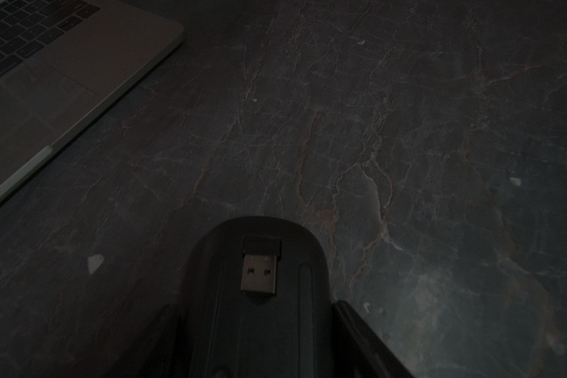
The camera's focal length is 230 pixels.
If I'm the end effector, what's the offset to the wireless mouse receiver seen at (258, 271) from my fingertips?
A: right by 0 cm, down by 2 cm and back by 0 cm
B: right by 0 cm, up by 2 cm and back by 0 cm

B

